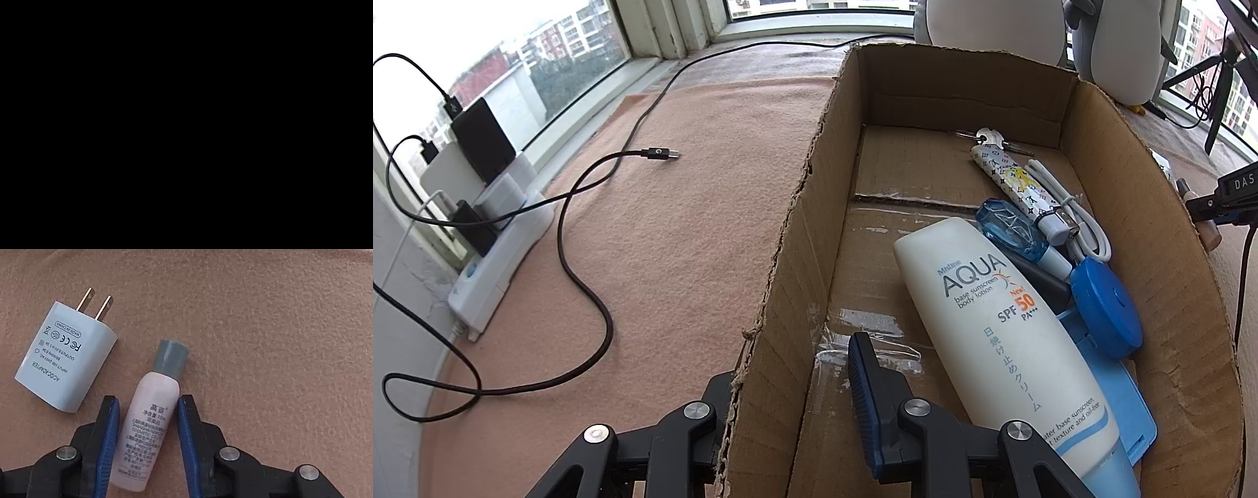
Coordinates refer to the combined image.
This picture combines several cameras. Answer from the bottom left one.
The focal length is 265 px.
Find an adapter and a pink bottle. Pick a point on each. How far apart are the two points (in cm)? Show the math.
Adapter: pixel (67, 354), depth ≈ 12.1 cm
Pink bottle: pixel (148, 423), depth ≈ 11.1 cm
Gap in the image plane ≈ 4.8 cm
Depth gap = 12.1 − 11.1 = 1.0 cm
Total distance = √(gap in the image plane² + depth gap²) = √(4.8² + 1.0²) = 4.9 cm
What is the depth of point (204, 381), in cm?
12.9
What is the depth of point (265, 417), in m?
0.118
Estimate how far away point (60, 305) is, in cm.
13.0
